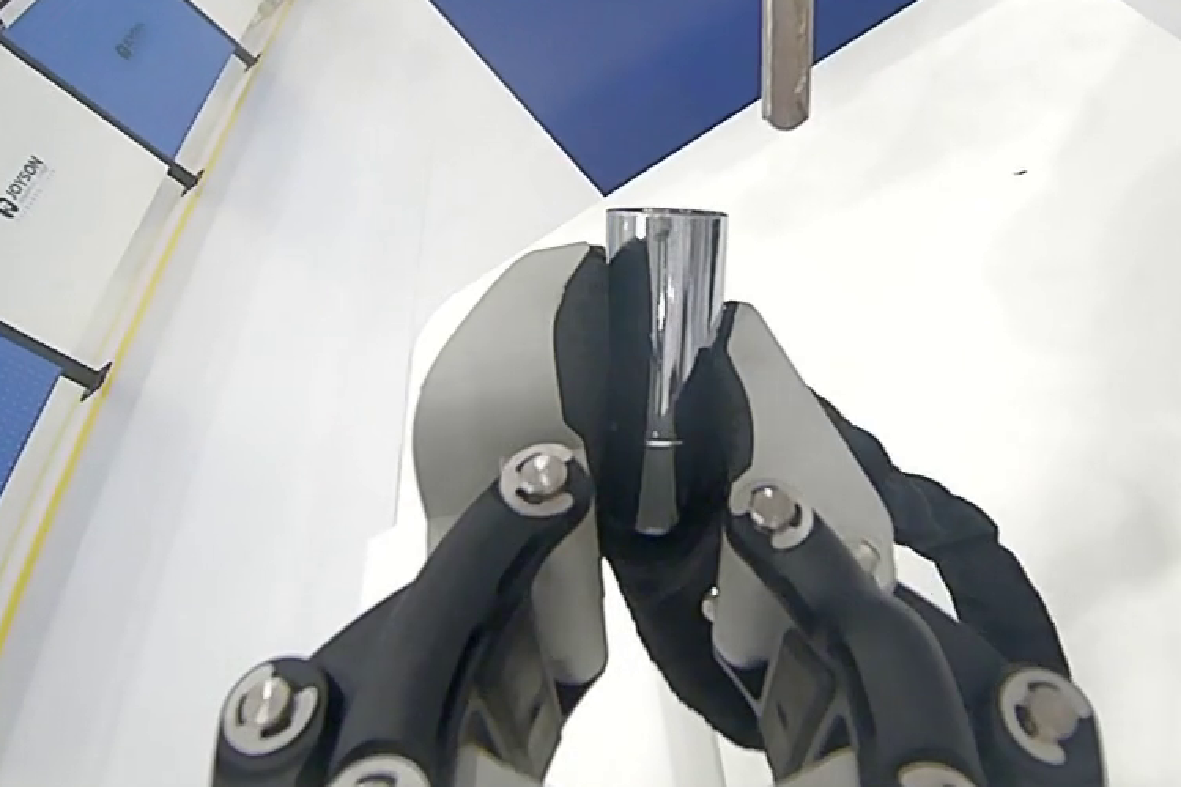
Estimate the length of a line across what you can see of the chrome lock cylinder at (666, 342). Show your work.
Actual size ≈ 4.8 cm
Endpoints: (666, 210), (666, 532)
Size in pixels = 532 − 210 = 322 px
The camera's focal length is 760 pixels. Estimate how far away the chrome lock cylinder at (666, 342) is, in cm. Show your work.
Depth = focal length × actual size ÷ size in pixels = 760 × 4.8 ÷ 322 = 11.3 cm
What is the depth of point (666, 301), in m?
0.11
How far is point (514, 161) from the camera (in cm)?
216.8
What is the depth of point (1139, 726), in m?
0.26
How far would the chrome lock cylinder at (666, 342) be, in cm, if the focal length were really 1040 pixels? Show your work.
Depth = focal length × actual size ÷ size in pixels = 1040 × 4.8 ÷ 322 = 15.5 cm
